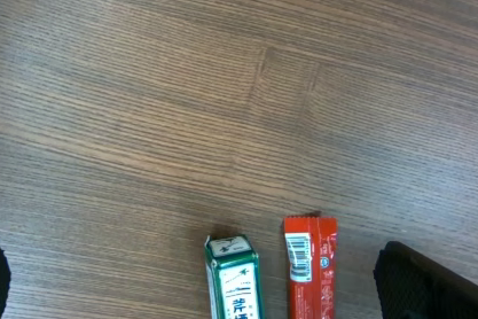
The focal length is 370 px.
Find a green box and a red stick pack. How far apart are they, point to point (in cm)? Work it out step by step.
Green box: pixel (233, 261), depth ≈ 22.2 cm
Red stick pack: pixel (310, 232), depth ≈ 24.7 cm
Difference in the image plane ≈ 5.5 cm
Depth difference = 24.7 − 22.2 = 2.5 cm
Distance = √(difference in the image plane² + depth difference²) = √(5.5² + 2.5²) = 6.0 cm
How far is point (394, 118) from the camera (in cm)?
25.2
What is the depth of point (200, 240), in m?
0.247
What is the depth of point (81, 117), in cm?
23.0
